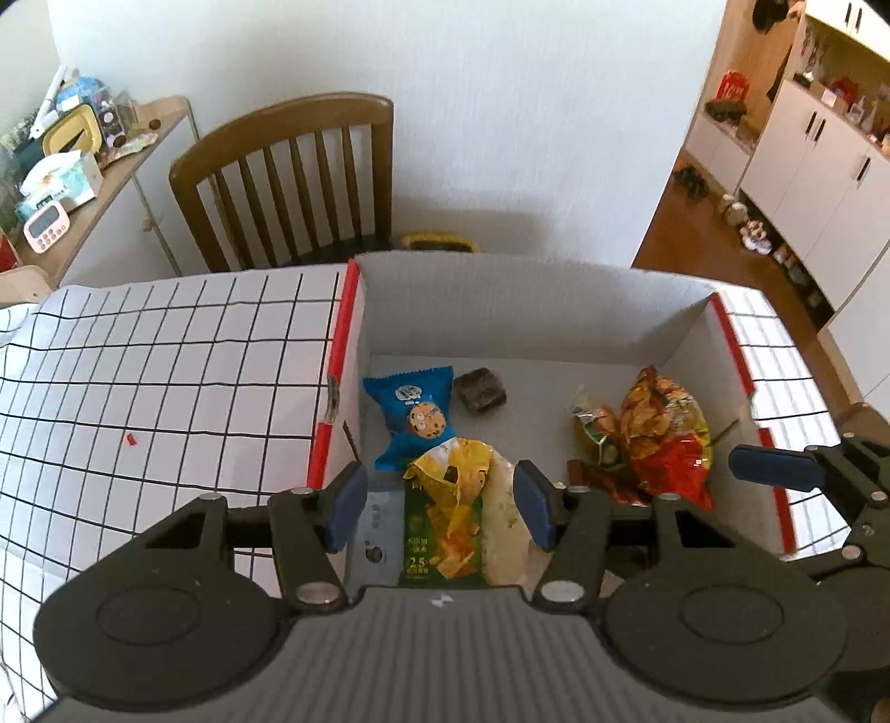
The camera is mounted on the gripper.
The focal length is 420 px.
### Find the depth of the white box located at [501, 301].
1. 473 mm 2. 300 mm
2

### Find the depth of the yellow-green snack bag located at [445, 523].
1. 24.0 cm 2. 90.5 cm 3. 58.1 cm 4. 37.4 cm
1

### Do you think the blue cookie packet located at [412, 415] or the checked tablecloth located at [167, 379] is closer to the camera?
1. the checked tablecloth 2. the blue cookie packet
2

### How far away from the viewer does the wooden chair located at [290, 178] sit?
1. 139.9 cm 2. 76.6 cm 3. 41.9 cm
2

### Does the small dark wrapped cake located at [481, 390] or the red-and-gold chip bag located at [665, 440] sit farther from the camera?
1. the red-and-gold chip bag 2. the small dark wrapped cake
2

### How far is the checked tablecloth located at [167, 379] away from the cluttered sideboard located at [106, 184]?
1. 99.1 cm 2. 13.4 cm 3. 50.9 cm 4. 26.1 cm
3

